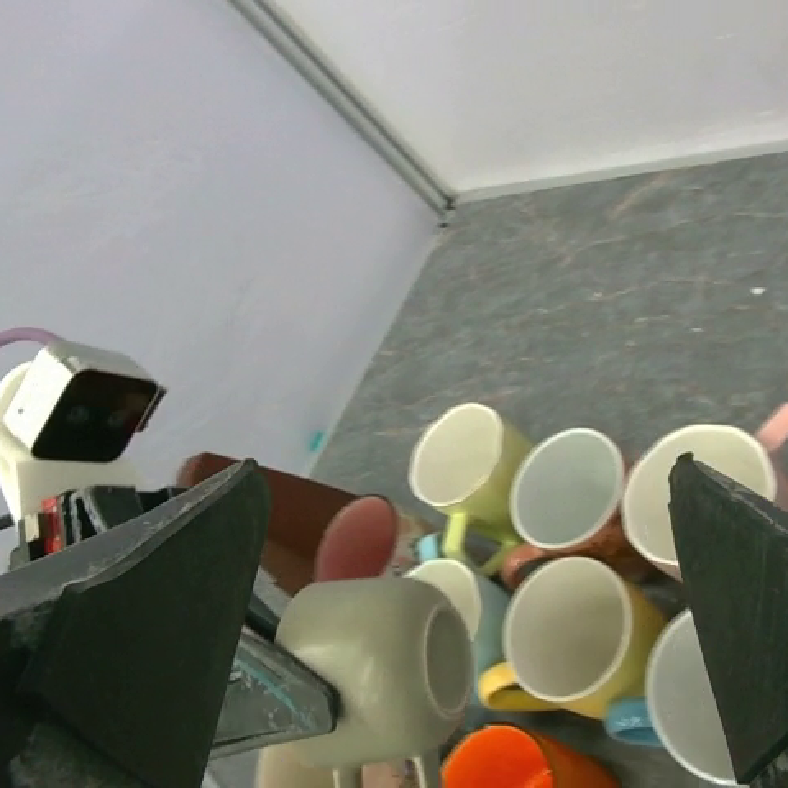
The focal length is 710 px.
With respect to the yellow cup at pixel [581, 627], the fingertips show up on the left side of the frame.
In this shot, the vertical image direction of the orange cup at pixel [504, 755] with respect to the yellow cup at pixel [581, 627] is down.
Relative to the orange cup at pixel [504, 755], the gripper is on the left.
